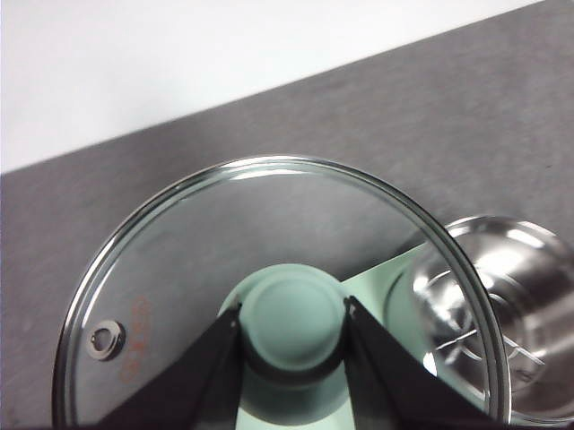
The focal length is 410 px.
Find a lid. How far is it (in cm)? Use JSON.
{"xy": [343, 235], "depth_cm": 46.8}
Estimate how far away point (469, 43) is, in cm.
67.8
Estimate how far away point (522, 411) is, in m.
0.32
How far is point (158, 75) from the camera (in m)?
0.48
